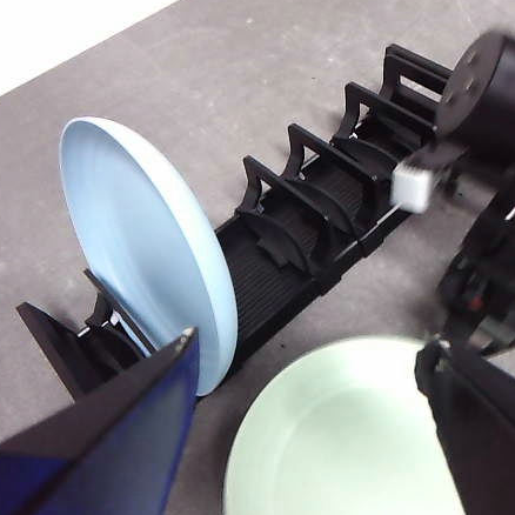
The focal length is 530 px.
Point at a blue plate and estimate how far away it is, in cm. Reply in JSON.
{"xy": [146, 238], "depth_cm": 39.3}
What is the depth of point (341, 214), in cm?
44.2
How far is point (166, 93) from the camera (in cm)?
64.2
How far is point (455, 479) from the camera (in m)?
0.112
